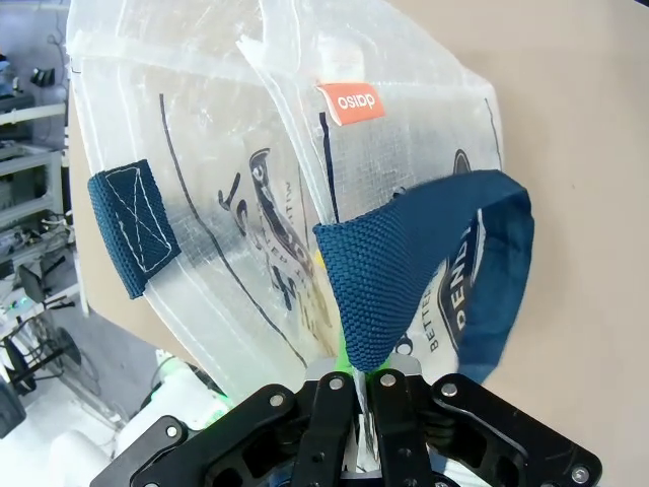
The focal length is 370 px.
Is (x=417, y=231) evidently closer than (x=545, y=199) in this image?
Yes

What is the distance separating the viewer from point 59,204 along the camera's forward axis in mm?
1760

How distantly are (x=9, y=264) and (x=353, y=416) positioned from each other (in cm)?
252.1

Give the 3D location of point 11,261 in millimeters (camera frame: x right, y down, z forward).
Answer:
(-1941, 65, 1654)

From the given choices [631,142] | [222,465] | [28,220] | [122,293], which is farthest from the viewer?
[28,220]

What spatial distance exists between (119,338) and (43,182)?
1.058 meters

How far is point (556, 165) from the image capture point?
29.2cm

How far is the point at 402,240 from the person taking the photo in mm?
106

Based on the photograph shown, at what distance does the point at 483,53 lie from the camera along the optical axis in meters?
0.287

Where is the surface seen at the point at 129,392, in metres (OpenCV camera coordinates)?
(-1.342, 0.949, 2.098)

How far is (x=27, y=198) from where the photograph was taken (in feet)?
5.384

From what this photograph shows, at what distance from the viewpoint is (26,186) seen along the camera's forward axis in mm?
1598

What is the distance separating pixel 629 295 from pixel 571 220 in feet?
0.365

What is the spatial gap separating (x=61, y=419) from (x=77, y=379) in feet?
1.237

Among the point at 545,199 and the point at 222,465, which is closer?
the point at 222,465

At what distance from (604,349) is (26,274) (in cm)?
263.0

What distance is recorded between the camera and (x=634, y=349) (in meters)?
0.302

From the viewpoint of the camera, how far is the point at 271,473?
95mm

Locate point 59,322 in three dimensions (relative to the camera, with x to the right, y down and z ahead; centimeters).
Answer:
(-205.1, 54.3, 223.9)

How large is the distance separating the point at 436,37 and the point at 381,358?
31.6 cm

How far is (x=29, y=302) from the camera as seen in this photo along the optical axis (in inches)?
75.18

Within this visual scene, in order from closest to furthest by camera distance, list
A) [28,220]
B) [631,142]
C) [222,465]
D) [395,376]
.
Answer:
1. [222,465]
2. [395,376]
3. [631,142]
4. [28,220]

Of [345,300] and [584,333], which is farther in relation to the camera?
[584,333]
